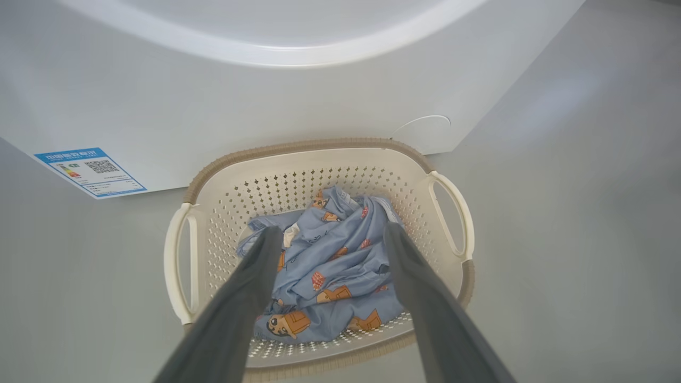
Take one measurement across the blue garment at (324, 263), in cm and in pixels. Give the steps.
Physical span ≈ 16.4 cm
Edges: (312, 205), (340, 332)
Span in the image = √((340 - 312)² + (332 - 205)²) = 130 px
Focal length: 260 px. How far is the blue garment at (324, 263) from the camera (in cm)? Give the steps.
Distance from the camera = focal length · physical span / span in the image = 260 · 16.4 / 130 = 32.8 cm
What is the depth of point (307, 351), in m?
0.248
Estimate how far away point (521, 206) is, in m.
0.501
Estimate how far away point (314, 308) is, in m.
0.303
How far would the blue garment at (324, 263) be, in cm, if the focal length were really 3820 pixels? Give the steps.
Distance from the camera = focal length · physical span / span in the image = 3820 · 16.4 / 130 = 481.9 cm
